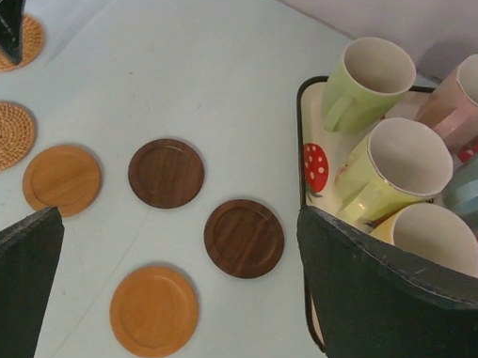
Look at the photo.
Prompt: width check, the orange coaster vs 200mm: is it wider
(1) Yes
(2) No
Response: (2)

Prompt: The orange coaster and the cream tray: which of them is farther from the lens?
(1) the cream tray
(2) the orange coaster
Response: (1)

